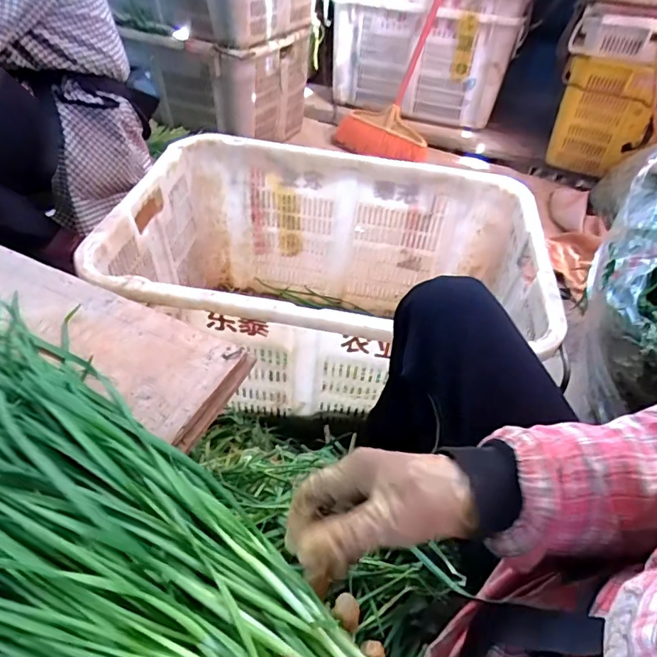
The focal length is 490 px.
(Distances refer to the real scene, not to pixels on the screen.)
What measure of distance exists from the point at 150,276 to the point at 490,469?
682mm

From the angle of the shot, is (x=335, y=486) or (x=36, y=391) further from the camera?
(x=36, y=391)

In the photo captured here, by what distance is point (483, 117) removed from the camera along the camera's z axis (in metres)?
1.754

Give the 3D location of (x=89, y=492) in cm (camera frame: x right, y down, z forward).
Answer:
(-16.9, 11.6, 34.6)

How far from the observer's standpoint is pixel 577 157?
153.4cm

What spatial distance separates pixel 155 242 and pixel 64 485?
0.569 metres

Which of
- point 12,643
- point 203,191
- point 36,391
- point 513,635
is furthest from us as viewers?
point 203,191

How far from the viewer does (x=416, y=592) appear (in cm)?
46.2

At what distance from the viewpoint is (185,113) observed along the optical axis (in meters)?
1.524

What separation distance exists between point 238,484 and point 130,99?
0.811 meters

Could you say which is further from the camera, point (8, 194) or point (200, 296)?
point (8, 194)

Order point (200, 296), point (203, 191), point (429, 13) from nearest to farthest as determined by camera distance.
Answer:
1. point (200, 296)
2. point (203, 191)
3. point (429, 13)

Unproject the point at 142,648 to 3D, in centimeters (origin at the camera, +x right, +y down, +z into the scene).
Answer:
(-10.5, 18.2, 27.7)

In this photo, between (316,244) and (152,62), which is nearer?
(316,244)

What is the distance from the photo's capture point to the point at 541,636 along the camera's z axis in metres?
0.360

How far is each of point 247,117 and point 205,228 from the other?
0.597 m

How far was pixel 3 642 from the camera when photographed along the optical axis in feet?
0.936

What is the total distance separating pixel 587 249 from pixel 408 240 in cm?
59.6

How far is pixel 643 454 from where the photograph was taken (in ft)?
1.072

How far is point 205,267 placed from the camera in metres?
1.098

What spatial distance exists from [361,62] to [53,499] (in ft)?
5.689

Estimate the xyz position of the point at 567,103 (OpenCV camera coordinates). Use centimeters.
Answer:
(68.8, -64.5, 140.3)

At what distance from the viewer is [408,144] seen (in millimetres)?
1582
